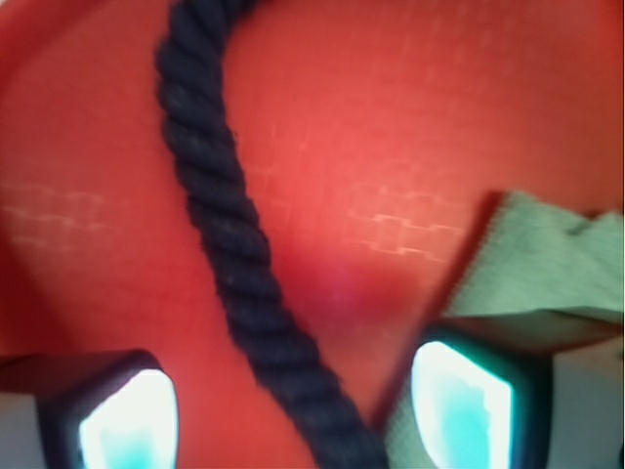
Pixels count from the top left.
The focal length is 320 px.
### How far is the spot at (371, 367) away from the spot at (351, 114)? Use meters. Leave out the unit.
0.074

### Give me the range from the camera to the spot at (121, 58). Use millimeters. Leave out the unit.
88

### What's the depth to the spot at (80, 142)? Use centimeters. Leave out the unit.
8.9

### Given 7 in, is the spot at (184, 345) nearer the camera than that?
Yes

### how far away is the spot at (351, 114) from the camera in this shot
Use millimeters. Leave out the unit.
91

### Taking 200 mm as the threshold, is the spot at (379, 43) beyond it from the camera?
No

